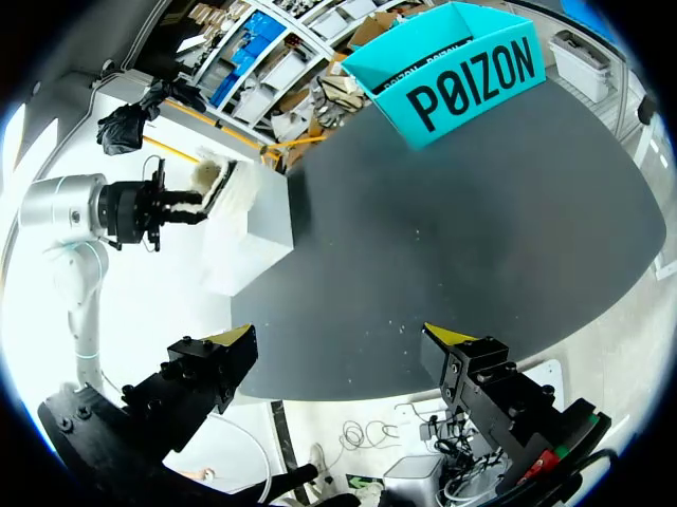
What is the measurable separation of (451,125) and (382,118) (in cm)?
20.8

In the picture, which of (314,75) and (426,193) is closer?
(426,193)

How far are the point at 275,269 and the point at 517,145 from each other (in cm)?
63.7

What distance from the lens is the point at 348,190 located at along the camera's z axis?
0.499m

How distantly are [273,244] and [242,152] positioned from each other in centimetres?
205.2

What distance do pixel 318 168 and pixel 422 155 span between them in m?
0.314

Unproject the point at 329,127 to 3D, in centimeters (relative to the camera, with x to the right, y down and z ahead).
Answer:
(-9.4, -109.2, 176.1)

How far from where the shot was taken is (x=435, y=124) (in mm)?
340

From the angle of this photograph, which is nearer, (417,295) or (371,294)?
(417,295)

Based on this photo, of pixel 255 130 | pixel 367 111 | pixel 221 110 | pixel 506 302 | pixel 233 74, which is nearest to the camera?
pixel 506 302

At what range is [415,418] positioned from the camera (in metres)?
0.761

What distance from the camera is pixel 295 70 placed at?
1540 mm

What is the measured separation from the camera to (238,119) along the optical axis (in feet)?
6.374

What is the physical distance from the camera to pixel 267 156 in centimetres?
211.2

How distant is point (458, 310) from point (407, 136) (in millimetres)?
314

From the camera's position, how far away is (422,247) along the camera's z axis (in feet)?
1.138

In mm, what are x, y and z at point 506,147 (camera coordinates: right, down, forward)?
(287, -179, 275)

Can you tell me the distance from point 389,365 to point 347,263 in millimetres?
212

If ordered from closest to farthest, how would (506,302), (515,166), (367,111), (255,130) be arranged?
(506,302) < (515,166) < (367,111) < (255,130)

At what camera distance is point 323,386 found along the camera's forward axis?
39.3 cm

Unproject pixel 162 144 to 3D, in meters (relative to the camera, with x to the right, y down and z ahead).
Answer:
(-1.227, -0.738, 1.040)

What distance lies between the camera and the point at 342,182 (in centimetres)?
52.1

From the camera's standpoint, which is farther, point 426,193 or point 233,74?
point 233,74
